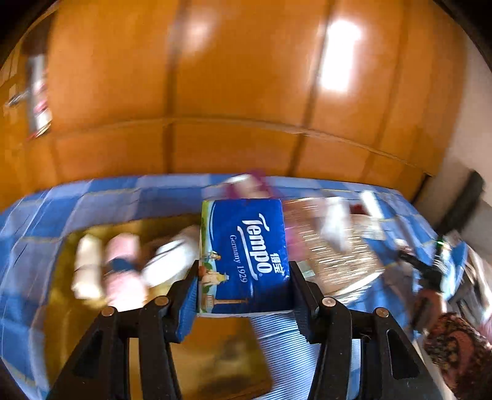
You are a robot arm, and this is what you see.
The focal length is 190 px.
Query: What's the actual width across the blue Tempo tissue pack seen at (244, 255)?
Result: 49 mm
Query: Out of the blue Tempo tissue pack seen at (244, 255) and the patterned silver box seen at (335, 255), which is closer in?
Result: The blue Tempo tissue pack
